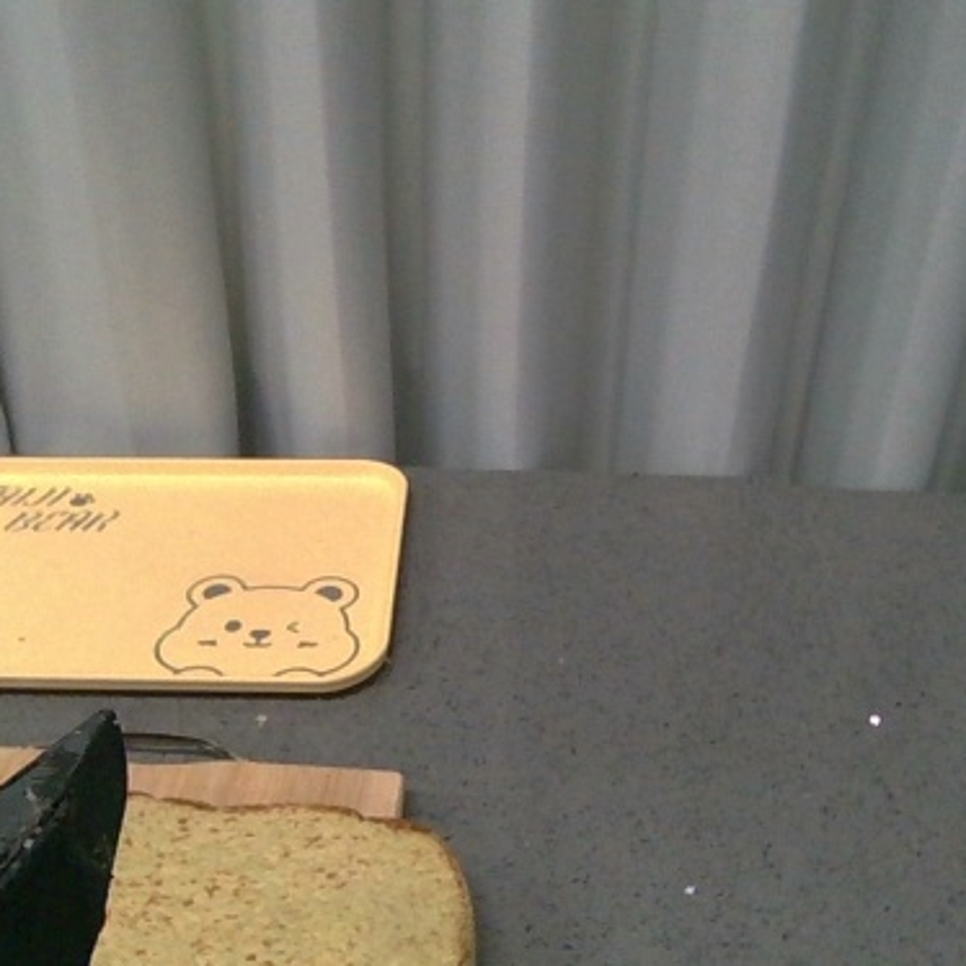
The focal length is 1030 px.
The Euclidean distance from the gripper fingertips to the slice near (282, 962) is 29 cm.
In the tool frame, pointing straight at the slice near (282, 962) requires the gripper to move down.
